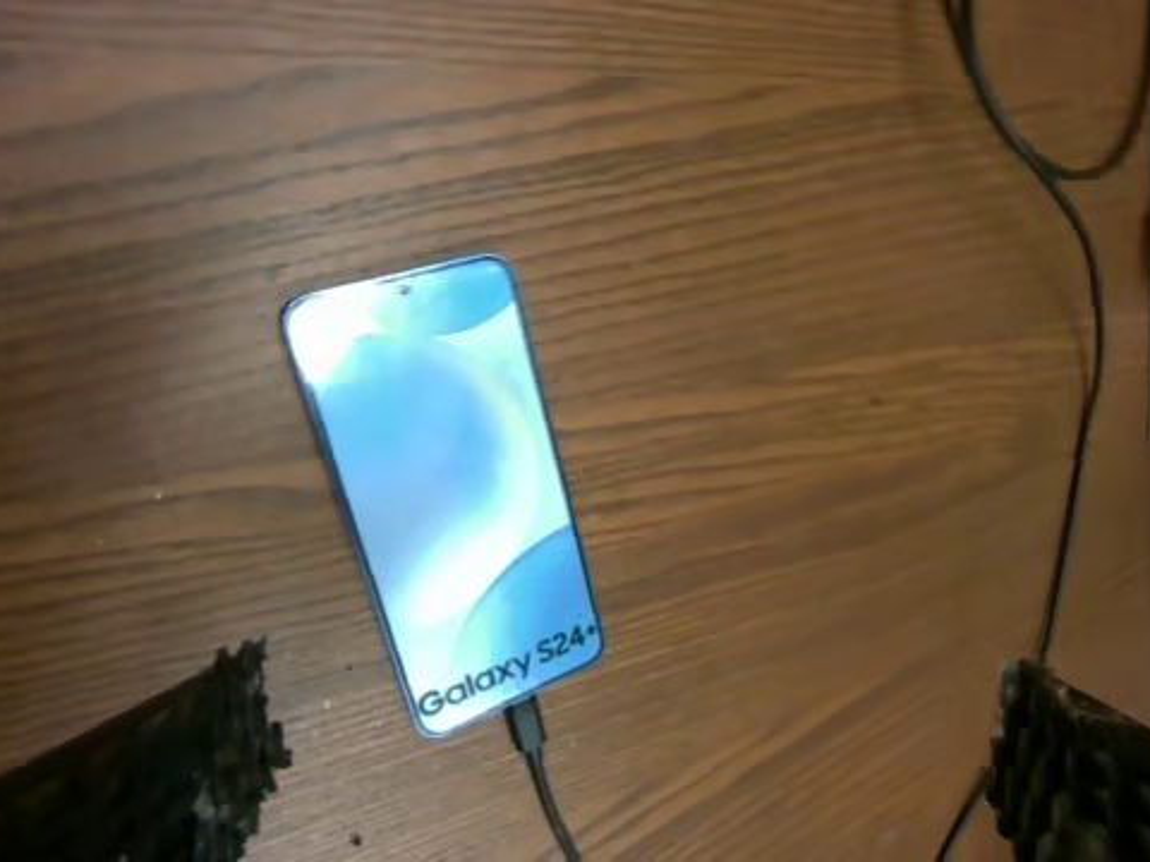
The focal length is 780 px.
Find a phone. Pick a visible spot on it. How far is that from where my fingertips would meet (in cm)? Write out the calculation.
Where the fingertips would meet: at (633, 707), depth ≈ 9.5 cm
Phone: at (408, 343), depth ≈ 25.3 cm
Forward = object depth − fingertip depth = 25.3 − 9.5 = 15.8 cm
Right of the fingertips ≈ -7.5 cm
Down from the fingertips ≈ -6.3 cm
Total distance = √(forward² + right² + down²) = √(15.8² + (-7.5)² + (-6.3)²) = 18.6 cm
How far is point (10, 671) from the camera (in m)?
0.22
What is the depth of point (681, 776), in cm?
34.0
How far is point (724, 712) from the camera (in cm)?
34.7
